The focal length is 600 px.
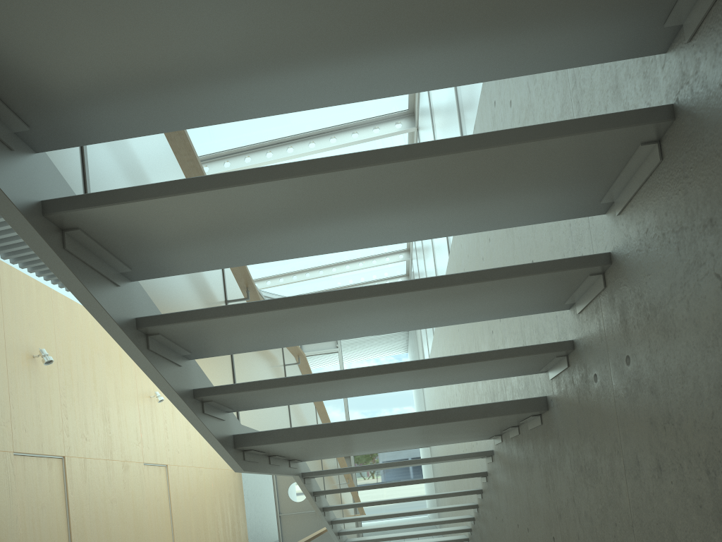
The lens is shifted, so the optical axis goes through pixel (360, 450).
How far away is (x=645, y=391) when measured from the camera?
171 centimetres

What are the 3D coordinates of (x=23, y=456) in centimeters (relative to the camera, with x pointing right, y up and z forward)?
(-362, -6, 643)

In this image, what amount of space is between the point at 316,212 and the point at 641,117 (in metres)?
0.81

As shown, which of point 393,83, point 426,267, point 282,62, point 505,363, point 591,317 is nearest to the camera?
point 282,62

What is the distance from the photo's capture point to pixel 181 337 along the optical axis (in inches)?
82.4

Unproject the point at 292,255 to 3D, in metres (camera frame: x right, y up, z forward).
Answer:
(-0.22, 0.61, 1.88)

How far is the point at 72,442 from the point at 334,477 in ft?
10.7

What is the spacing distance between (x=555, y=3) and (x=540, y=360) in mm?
1411

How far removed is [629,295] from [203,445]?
11.3m

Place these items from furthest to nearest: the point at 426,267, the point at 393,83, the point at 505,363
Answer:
the point at 426,267 → the point at 505,363 → the point at 393,83

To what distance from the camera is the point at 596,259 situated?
1845 millimetres

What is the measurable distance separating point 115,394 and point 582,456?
7.72 metres

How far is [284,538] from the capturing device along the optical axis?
14.8 metres

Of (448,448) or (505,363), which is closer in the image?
(505,363)

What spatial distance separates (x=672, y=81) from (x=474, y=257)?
315 centimetres

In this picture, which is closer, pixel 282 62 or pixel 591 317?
pixel 282 62

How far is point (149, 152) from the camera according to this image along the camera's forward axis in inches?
90.7

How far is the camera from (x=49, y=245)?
148 centimetres

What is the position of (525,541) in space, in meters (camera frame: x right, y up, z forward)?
(1.04, -0.57, 3.78)

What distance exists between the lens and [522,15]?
121 cm

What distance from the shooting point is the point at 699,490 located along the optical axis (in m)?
1.47

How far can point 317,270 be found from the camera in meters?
13.3
